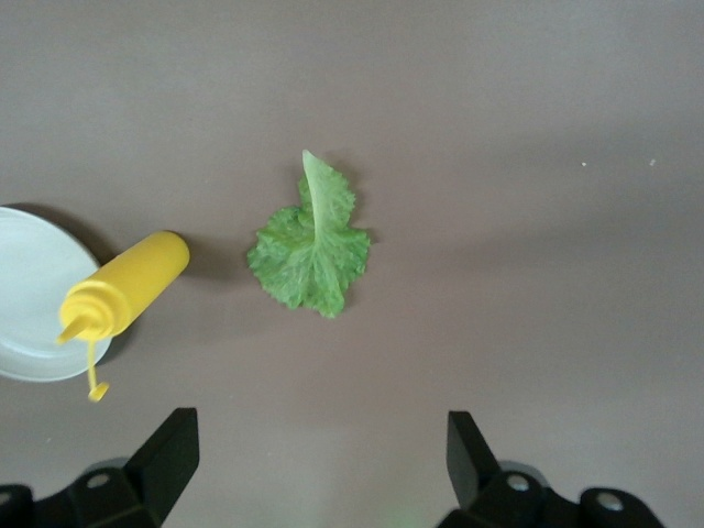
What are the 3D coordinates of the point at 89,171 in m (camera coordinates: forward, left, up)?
(0.413, 0.259, 0.093)

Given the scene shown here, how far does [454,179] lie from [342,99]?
0.13 metres

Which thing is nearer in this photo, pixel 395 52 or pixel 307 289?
pixel 395 52

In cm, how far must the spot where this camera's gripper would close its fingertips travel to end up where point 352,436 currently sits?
39.3

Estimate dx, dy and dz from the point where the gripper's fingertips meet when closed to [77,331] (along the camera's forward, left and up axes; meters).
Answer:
(0.131, 0.183, 0.014)

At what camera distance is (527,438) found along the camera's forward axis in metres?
0.53

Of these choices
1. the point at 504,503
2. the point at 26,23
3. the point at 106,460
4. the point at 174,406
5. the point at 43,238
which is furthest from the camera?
the point at 106,460

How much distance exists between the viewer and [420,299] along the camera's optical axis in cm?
45.9

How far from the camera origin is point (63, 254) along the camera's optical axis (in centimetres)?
43.7

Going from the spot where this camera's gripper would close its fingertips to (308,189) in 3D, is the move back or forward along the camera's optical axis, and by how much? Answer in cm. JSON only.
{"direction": "forward", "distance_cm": 23.6}

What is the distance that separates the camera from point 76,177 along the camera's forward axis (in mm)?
415

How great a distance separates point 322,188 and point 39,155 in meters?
0.28

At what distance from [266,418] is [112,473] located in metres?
0.43

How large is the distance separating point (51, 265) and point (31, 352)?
0.376ft

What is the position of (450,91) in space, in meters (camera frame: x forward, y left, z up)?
(0.384, -0.087, 0.158)

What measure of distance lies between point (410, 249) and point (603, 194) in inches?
7.73

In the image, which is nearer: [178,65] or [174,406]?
[178,65]

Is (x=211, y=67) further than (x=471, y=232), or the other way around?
(x=471, y=232)

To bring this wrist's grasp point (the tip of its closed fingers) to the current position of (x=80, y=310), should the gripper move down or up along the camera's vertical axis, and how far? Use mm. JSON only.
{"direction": "up", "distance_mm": 28}

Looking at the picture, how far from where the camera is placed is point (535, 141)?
399 mm

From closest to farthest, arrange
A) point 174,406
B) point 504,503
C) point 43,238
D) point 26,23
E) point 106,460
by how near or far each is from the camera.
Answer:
point 504,503
point 26,23
point 43,238
point 174,406
point 106,460

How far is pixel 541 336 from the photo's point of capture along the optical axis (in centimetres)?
47.4

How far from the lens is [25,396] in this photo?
51.1 cm

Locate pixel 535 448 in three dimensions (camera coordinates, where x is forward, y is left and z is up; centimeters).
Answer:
(53.2, -22.7, -23.0)

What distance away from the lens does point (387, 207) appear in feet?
1.39

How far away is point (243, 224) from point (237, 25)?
0.589 ft

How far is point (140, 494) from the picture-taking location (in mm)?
112
